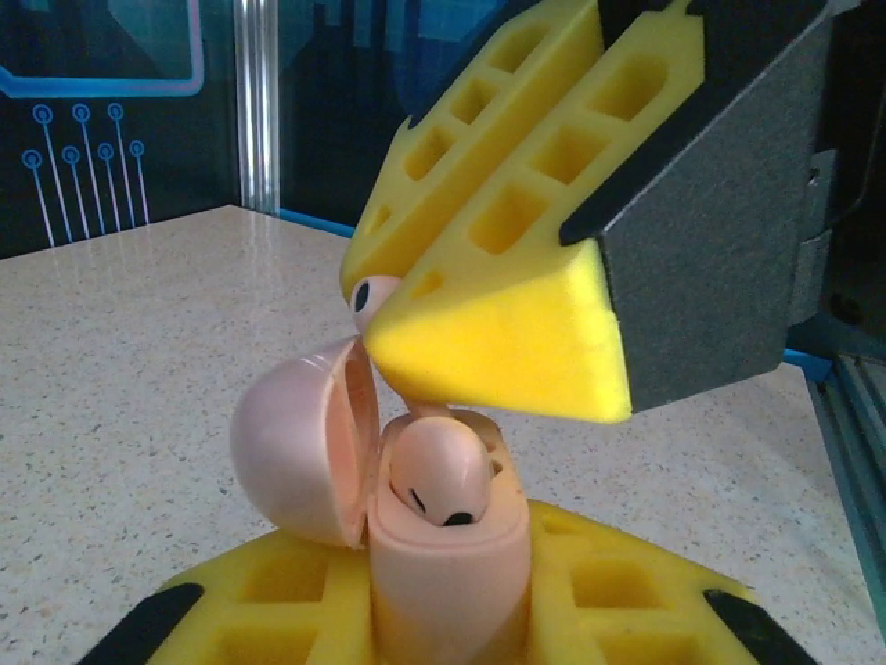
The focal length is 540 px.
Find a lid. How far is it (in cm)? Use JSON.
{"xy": [306, 421], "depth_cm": 6.0}
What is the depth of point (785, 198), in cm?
6.7
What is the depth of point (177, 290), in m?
0.489
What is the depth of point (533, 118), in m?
0.088
